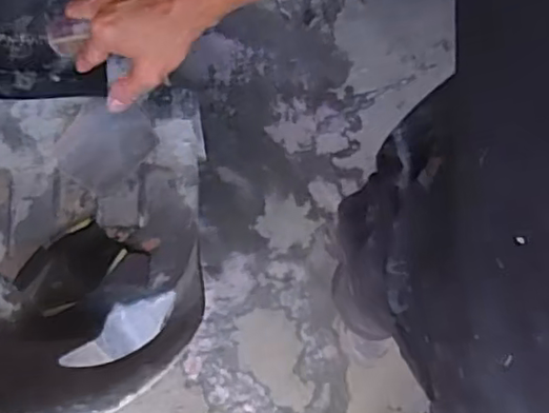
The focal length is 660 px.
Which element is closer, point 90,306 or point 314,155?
point 90,306

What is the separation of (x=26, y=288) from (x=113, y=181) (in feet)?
0.612

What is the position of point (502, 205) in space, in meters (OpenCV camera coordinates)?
(0.084, 0.000, 0.254)

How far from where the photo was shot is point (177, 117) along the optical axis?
92.9 centimetres

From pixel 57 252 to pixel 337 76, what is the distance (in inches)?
31.92

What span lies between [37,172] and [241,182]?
1.741ft

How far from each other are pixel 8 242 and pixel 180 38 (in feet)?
1.609

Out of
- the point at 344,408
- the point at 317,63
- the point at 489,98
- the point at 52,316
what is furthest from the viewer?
the point at 317,63

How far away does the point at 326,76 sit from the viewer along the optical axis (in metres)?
1.473

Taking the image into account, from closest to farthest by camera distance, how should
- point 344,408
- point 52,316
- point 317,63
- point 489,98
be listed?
1. point 489,98
2. point 52,316
3. point 344,408
4. point 317,63

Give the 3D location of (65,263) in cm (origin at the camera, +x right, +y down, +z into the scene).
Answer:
(-28.1, 7.7, 87.4)

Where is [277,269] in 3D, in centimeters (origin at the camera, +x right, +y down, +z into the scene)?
(0.4, 12.7, 135.4)

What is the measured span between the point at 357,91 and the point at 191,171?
0.658m

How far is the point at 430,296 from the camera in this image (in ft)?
1.255

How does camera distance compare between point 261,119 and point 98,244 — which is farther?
point 261,119

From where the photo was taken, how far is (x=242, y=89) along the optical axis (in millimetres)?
1430

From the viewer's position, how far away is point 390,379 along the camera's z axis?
1.309 metres

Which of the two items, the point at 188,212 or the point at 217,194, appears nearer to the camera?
the point at 188,212

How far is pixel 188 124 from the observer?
92.4 cm

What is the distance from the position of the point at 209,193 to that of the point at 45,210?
499 millimetres

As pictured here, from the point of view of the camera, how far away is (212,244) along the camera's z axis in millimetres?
1350

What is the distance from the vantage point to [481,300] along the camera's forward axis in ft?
0.992

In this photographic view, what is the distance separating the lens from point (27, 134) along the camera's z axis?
91.8cm
